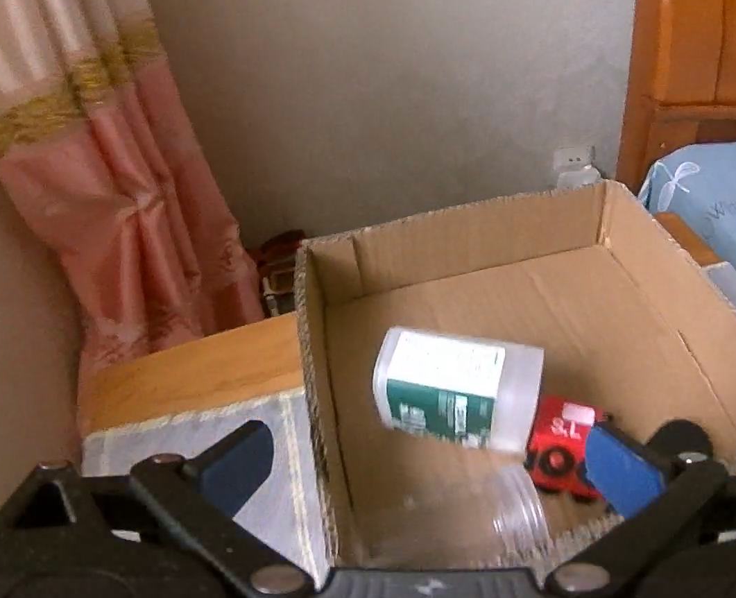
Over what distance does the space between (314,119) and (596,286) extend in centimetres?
60.9

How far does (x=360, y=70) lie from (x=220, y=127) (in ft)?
0.82

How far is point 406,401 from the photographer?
0.26 meters

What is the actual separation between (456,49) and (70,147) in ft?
1.99

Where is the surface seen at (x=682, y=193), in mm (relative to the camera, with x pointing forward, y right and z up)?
(648, 457, 158)

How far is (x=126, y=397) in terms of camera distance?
380mm

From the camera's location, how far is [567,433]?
0.26 meters

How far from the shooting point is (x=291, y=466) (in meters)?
0.32

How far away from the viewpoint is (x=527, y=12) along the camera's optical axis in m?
0.73

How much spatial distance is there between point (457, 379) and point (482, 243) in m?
0.17

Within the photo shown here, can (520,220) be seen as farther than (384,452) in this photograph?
Yes

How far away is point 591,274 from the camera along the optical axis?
386 mm

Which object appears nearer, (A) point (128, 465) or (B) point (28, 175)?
(A) point (128, 465)

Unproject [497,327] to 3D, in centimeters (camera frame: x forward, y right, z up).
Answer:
(36.2, 9.2, -2.1)

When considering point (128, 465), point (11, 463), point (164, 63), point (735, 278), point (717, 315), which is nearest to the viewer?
point (717, 315)

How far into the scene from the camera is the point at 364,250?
377 millimetres

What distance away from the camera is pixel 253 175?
89.2 cm

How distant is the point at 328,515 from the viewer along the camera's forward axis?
21.2 centimetres

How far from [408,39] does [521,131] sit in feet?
0.91

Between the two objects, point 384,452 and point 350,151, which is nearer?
point 384,452

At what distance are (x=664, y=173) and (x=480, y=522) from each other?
692mm

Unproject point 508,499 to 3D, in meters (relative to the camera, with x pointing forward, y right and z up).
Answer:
(0.218, 0.062, -0.092)

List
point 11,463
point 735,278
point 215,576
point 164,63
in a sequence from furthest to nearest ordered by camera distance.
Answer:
1. point 164,63
2. point 11,463
3. point 735,278
4. point 215,576
